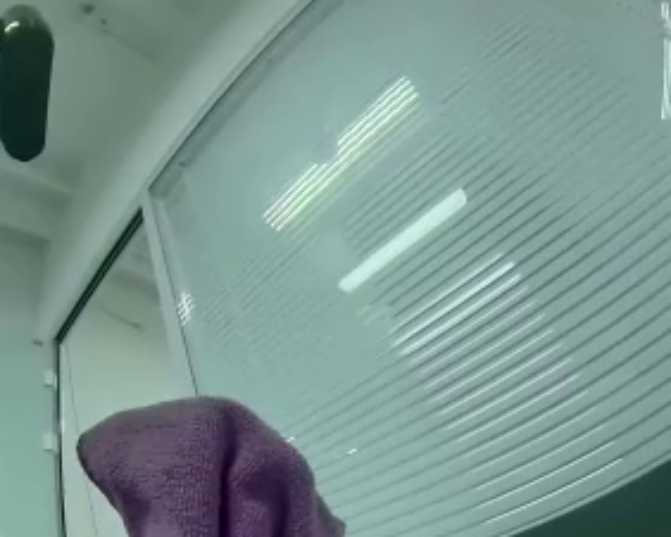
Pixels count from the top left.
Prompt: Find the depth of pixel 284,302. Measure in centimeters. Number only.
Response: 74.8

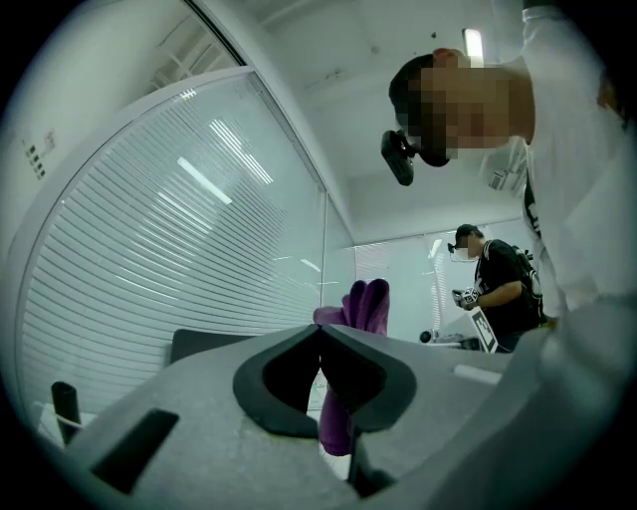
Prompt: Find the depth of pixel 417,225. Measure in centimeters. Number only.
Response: 217.0

